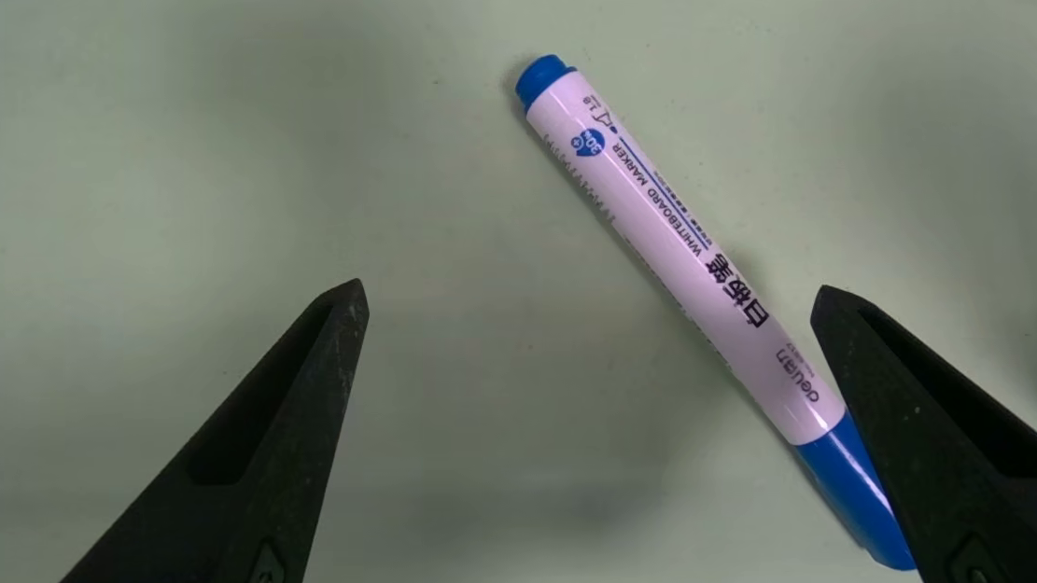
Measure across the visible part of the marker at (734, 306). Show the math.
True size: about 1.5 cm
Endpoints: (702, 332), (753, 292)
Apparent size = sqrt((753 - 702)^2 + (332 - 292)^2) = 65 px
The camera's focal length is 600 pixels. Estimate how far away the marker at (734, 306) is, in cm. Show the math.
Distance from the camera = focal length * true size / apparent size = 600 * 1.5 / 65 = 13.8 cm
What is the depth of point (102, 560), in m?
0.06
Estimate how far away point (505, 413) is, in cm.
15.2
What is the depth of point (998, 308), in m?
0.15
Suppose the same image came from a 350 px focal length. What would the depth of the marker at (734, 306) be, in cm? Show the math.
Distance from the camera = focal length * true size / apparent size = 350 * 1.5 / 65 = 8.1 cm
